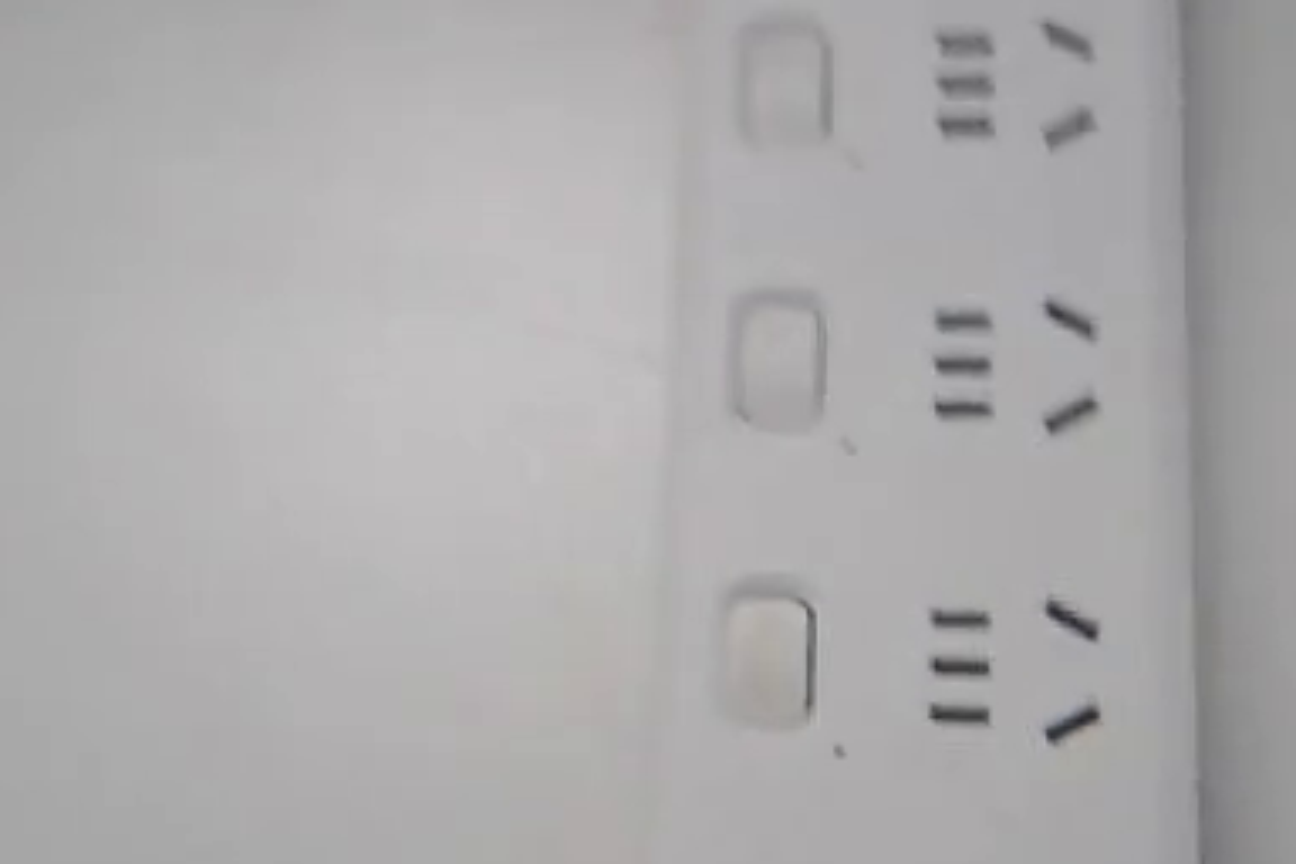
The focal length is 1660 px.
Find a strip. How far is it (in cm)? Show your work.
Location: (943, 592)
Endpoints: (666, 605), (1193, 605)
Span in pixels = 1193 - 666 = 527 px
Actual span: about 7.3 cm
Depth = focal length * actual span / span in pixels = 1660 * 7.3 / 527 = 23.0 cm
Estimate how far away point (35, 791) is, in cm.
26.7
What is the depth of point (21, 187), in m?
0.297
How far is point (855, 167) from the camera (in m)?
0.252
